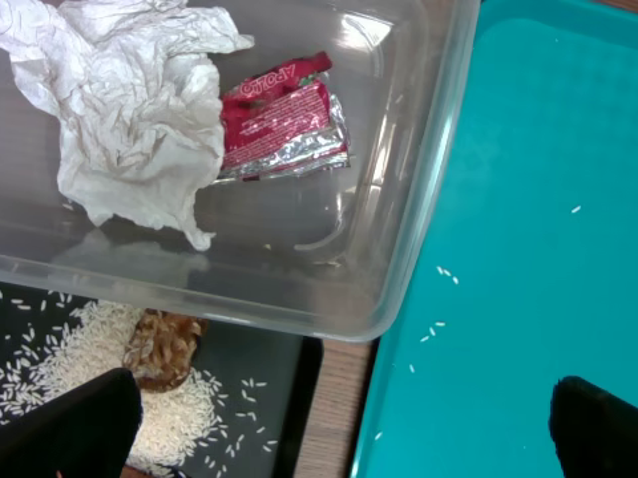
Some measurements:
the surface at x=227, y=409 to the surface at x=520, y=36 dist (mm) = 321
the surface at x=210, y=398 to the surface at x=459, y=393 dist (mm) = 178
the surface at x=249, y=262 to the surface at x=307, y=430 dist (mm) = 133
